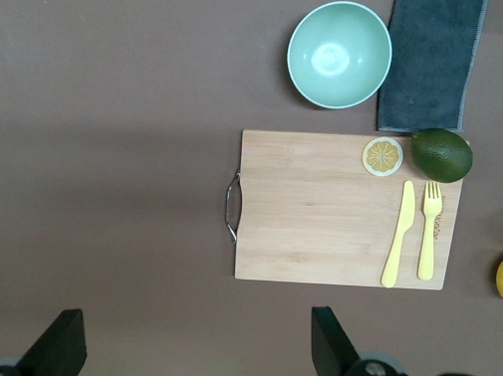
What distance is there between the cutting board at (318,222) and the yellow knife at (406,212)? Reply in plain English. -> Estimated: 5.2 inches.
width of the green bowl at (340,47)? Reply in plain English. -> I'd estimate 5.3 inches.
From this vantage point, how far off is the yellow knife at (406,212)? Reply in plain English. -> Close to 22.7 inches.
